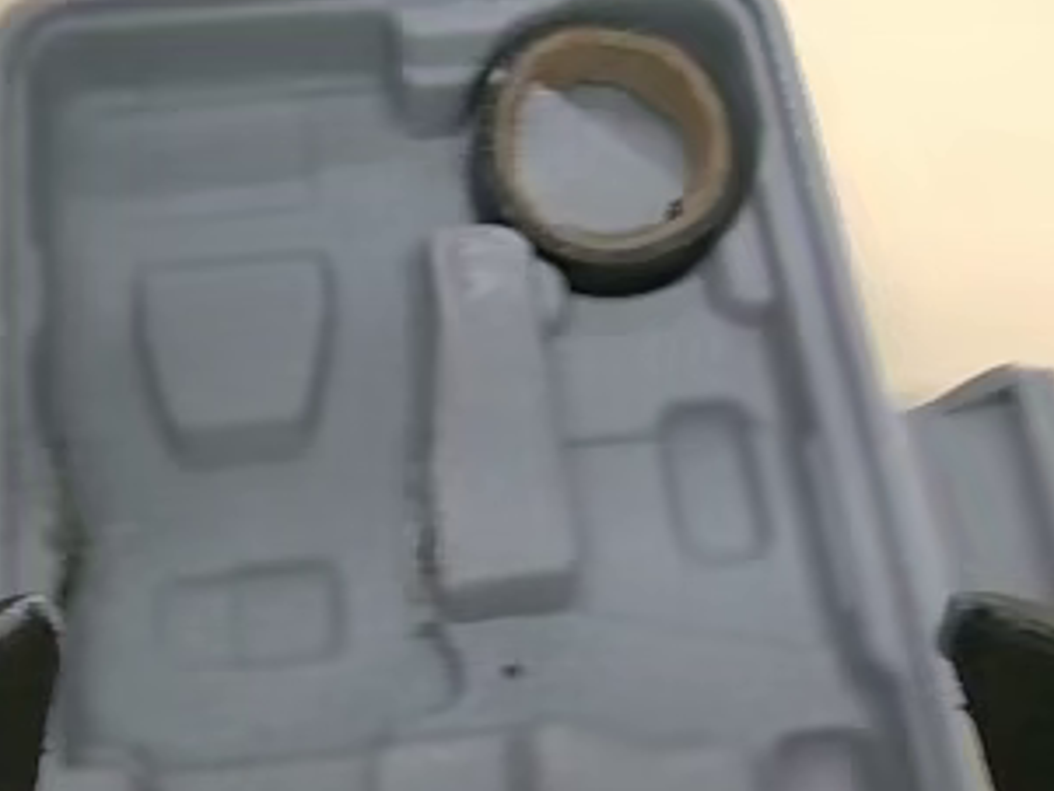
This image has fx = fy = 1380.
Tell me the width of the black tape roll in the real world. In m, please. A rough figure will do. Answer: roughly 0.04 meters
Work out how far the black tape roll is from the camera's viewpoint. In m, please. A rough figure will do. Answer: roughly 0.21 meters
